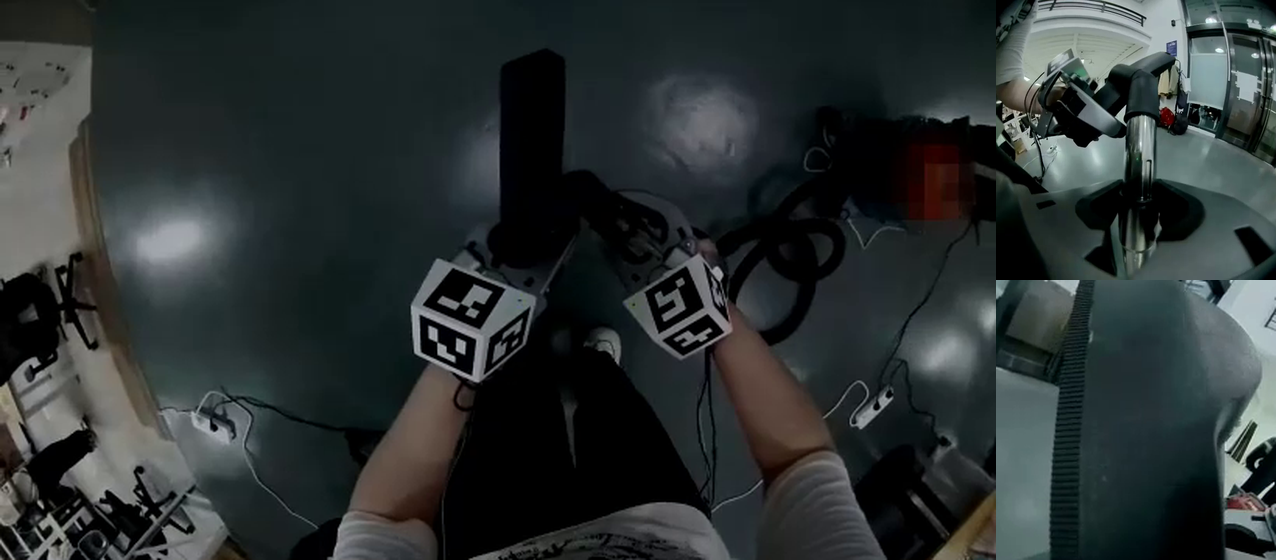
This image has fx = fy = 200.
What is the depth value of the spot at (x=1050, y=392) (m)? Reply in plain English. From the viewpoint of this photo, the spot at (x=1050, y=392) is 2.08 m away.
Tell me the distance from the viewpoint to the spot at (x=1022, y=315). Report lengths in m. Reply in plain English. The spot at (x=1022, y=315) appears at a camera distance of 1.72 m.
Checking: how far is the spot at (x=1055, y=373) from my camera right now (m)? Reply in plain English. The z-distance from the camera to the spot at (x=1055, y=373) is 2.30 m.
Give the 3D distance separating the spot at (x=1264, y=350) and the spot at (x=1055, y=373). Report lengths in m. Reply in plain English. The distance separating the spot at (x=1264, y=350) and the spot at (x=1055, y=373) is roughly 3.94 m.
Is the spot at (x=1217, y=284) more than 1 m from where the picture was taken? Yes.
What's the z-distance of the spot at (x=1264, y=350) from the camera (m)? Reply in plain English. The camera is separated from the spot at (x=1264, y=350) by 3.70 m.
